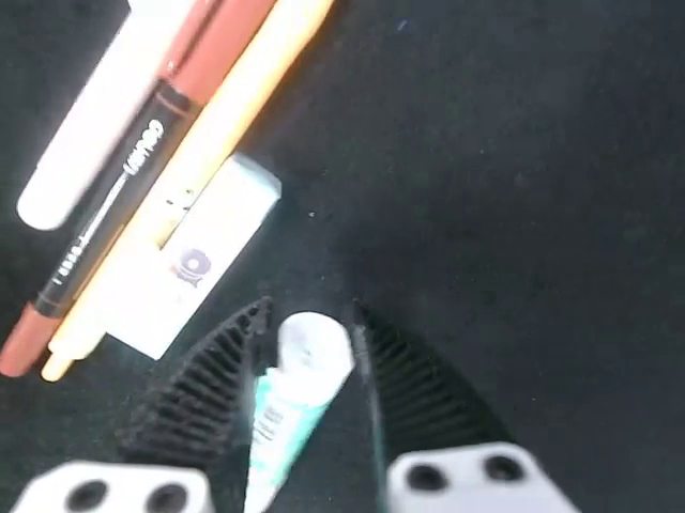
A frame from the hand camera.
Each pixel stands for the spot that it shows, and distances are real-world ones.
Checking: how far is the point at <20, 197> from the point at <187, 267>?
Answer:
5.3 cm
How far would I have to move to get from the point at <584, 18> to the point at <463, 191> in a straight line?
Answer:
5.4 cm
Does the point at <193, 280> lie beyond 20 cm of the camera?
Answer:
no
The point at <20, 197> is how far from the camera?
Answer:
14.1 cm
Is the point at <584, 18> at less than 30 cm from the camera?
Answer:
yes
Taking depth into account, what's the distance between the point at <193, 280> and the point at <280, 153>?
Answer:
4.4 cm
